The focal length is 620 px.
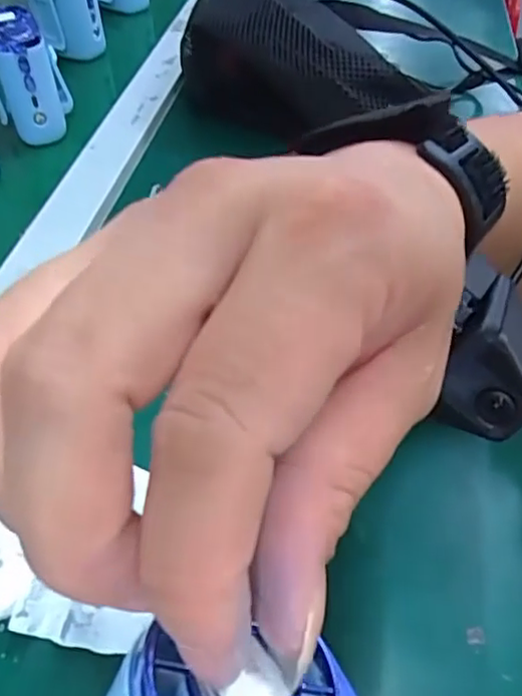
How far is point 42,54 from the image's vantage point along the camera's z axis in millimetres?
452

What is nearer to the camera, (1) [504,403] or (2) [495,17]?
(1) [504,403]

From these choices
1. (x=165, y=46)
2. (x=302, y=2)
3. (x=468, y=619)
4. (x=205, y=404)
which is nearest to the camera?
(x=205, y=404)

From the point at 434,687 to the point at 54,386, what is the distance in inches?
7.87

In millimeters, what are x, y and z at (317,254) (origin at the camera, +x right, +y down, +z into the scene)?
(9, -15, 97)

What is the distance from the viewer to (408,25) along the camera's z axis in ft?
1.75

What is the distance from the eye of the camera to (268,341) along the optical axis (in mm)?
92

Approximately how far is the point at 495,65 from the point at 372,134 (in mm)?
450

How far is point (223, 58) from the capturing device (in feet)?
1.45

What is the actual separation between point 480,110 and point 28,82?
361 mm

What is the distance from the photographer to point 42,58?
449 millimetres

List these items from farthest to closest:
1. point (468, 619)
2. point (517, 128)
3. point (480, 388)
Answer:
point (517, 128) > point (468, 619) > point (480, 388)

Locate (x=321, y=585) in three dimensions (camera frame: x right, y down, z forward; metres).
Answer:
(0.010, 0.041, 0.110)

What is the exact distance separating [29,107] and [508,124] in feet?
1.15

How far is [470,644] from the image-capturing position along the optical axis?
0.772ft

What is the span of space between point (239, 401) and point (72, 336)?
25mm

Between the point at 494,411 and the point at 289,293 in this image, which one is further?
the point at 494,411

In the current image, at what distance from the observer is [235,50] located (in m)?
0.43

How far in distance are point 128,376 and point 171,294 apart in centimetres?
1.5

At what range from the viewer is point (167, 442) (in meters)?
0.09

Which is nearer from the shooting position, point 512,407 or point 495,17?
point 512,407

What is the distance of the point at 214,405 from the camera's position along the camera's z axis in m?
0.09

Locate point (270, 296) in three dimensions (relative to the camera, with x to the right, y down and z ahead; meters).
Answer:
(0.001, -0.008, 0.095)
